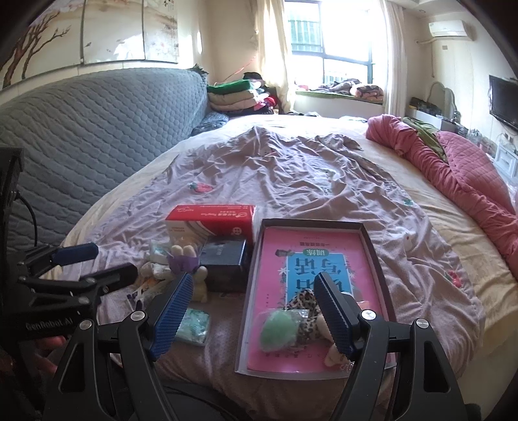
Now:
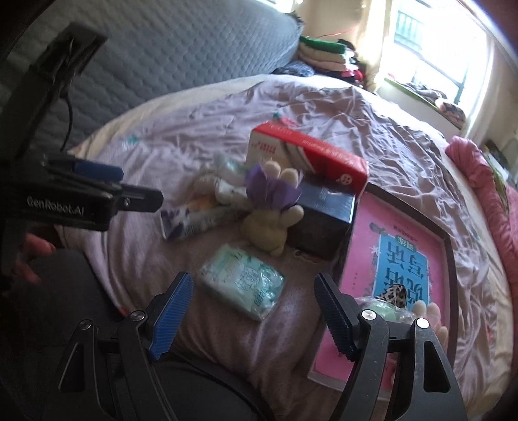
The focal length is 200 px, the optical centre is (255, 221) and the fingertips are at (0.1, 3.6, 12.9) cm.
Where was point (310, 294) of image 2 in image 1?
[237, 320]
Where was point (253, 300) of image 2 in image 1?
[191, 333]
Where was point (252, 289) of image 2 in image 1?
[188, 327]
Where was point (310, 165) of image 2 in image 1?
[209, 231]
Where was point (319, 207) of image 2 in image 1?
[216, 261]
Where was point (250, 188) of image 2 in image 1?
[170, 266]
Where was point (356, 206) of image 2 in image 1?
[253, 245]
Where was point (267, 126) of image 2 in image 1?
[175, 212]
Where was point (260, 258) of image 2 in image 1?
[191, 306]
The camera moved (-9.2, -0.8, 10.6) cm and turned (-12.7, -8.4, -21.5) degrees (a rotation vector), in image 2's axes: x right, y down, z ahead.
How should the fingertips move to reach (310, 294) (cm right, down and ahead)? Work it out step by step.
Same point in image 1: (237, 320)
Lens distortion: too large to triangulate
Depth by eye ≈ 20.8 cm
Right of the camera ≈ 6.2 cm
Down from the camera ≈ 8.2 cm
From the fingertips = (right, down, depth) - fingertips = (6.2, 8.2, 20.8) - (0.1, 3.6, 12.9) = (6.1, 4.6, 7.9) cm
Between the fingers? no
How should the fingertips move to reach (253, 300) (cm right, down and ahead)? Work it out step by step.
Same point in image 1: (191, 333)
Lens distortion: too large to triangulate
Depth by eye ≈ 17.2 cm
Right of the camera ≈ -0.2 cm
Down from the camera ≈ 7.1 cm
From the fingertips = (right, down, depth) - fingertips = (-0.2, 7.1, 17.2) - (0.1, 3.6, 12.9) = (-0.3, 3.5, 4.3) cm
Between the fingers? no
